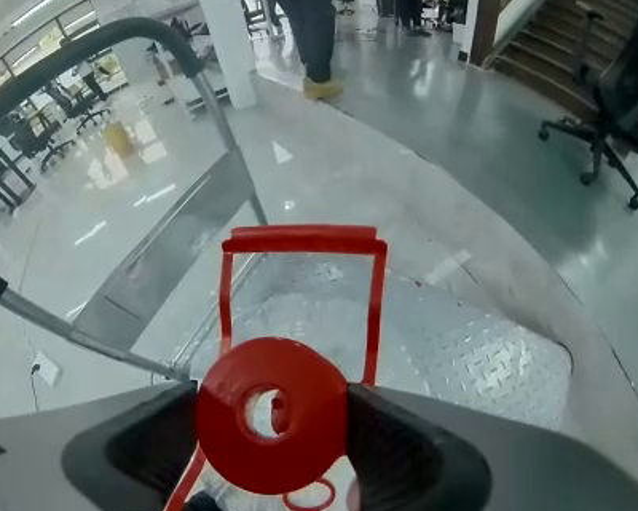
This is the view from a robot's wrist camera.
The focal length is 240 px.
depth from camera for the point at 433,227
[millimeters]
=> approx. 988 mm
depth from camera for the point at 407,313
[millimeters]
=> approx. 615 mm
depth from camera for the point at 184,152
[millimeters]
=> approx. 1588 mm
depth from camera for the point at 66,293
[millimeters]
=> approx. 902 mm
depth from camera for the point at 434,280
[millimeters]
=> approx. 884 mm
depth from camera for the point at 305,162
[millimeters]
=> approx. 1355 mm
